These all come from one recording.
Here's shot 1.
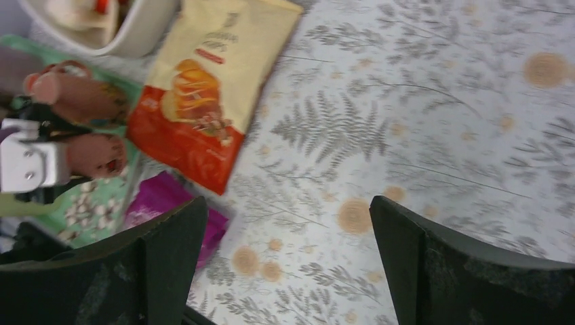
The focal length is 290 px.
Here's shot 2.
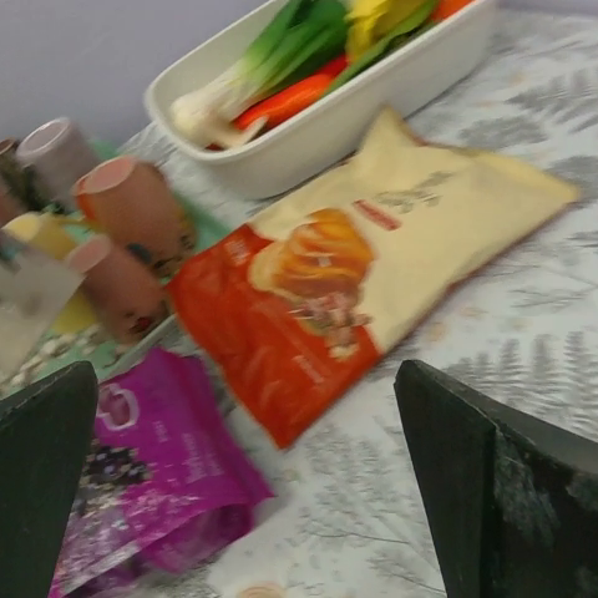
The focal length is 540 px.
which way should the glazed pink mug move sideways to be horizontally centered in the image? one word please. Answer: Right
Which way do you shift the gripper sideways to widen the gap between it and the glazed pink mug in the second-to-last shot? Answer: Right
